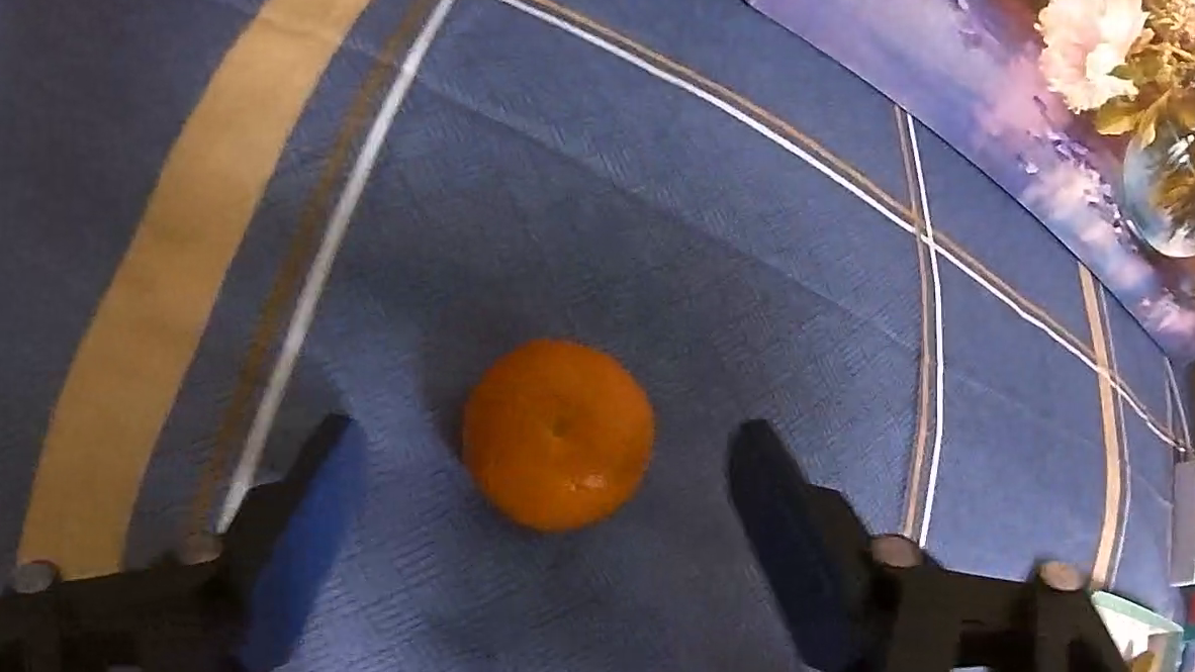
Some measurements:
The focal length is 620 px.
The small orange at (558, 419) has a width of 37 millimeters.
